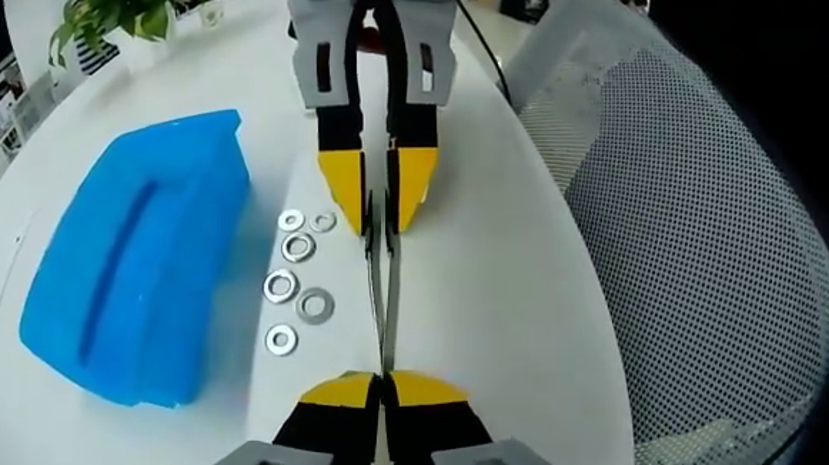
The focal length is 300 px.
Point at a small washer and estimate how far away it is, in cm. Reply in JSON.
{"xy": [314, 293], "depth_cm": 14.6}
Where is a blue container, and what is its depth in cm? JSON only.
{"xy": [156, 288], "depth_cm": 9.2}
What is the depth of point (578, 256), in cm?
16.1
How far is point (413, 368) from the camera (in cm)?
12.5
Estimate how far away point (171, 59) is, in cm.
42.3
